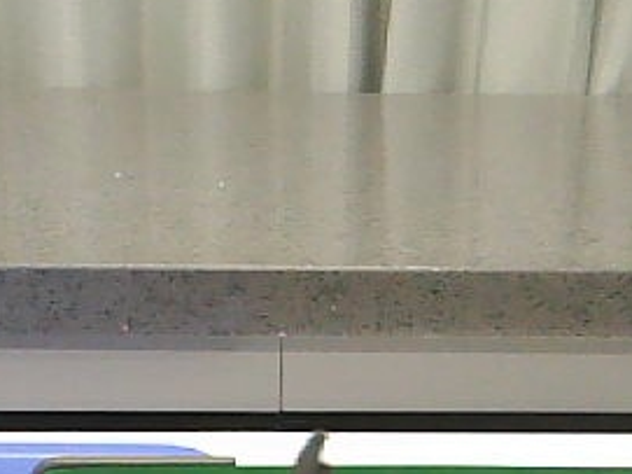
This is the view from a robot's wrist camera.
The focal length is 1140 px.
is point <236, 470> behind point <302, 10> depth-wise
Nope.
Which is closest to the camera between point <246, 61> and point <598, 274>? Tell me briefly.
That's point <598, 274>.
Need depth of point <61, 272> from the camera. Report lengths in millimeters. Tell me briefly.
Roughly 593mm.
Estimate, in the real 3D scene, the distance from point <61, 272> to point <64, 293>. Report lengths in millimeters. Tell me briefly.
Roughly 12mm in a straight line.
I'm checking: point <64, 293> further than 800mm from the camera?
Nope.
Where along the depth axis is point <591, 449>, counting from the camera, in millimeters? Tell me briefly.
608mm, roughly.
